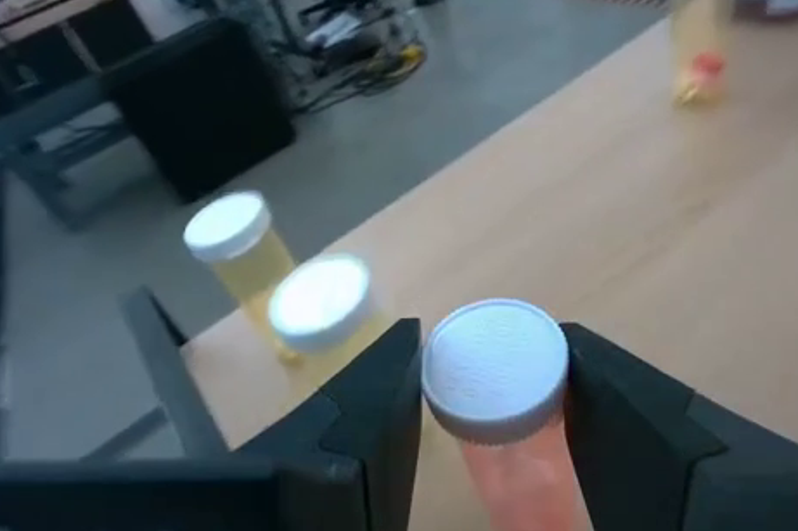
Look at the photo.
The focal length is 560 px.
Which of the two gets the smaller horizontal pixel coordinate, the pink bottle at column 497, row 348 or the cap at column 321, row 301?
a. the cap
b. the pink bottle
a
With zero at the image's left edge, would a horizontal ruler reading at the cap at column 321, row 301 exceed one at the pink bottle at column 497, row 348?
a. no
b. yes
a
